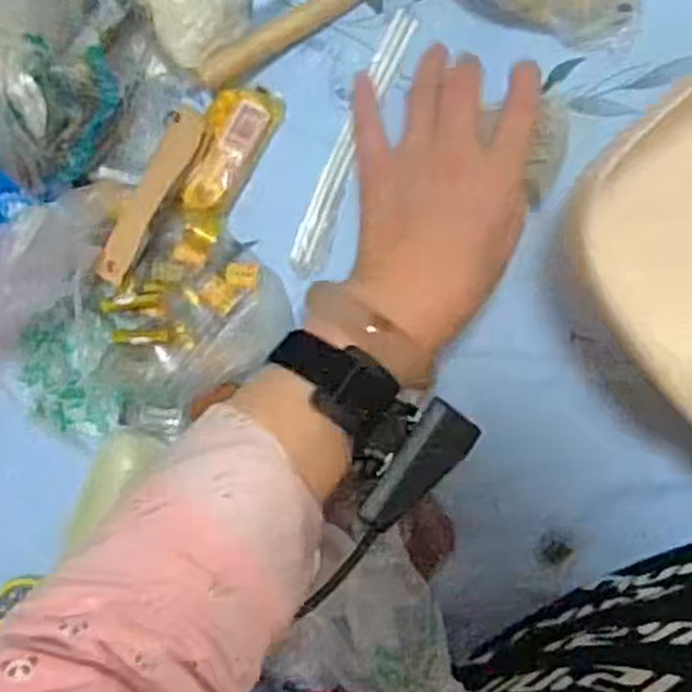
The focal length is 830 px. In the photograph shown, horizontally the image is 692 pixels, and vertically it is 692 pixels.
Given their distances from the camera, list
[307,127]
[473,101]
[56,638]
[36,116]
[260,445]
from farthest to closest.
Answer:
[307,127] → [36,116] → [473,101] → [260,445] → [56,638]

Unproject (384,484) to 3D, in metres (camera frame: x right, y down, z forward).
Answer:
(0.018, 0.066, 0.396)

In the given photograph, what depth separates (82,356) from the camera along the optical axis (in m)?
0.525

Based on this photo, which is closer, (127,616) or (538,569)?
(127,616)

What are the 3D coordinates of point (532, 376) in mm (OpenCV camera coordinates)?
(114, 19, 512)

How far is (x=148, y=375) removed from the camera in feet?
1.705

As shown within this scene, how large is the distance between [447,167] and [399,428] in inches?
5.34

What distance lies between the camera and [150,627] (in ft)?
1.066

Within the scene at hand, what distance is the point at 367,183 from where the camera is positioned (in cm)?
43.8

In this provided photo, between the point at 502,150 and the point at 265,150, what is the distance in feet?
0.558

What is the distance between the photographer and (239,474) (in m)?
0.355

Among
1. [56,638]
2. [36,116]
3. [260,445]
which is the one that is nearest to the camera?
[56,638]

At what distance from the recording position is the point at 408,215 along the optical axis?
42.3cm

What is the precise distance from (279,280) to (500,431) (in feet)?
0.545

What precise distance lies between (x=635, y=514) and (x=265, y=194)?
304 mm

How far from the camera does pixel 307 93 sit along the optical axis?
1.735ft

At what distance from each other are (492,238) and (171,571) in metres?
0.227

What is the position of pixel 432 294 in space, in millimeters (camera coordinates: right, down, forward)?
(42, -25, 403)

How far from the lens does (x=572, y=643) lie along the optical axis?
0.446m

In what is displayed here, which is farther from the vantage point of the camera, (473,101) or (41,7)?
(41,7)

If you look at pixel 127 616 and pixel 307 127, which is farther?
pixel 307 127

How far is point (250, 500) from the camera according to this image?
35.4 centimetres

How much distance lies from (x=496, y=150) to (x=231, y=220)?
187 mm
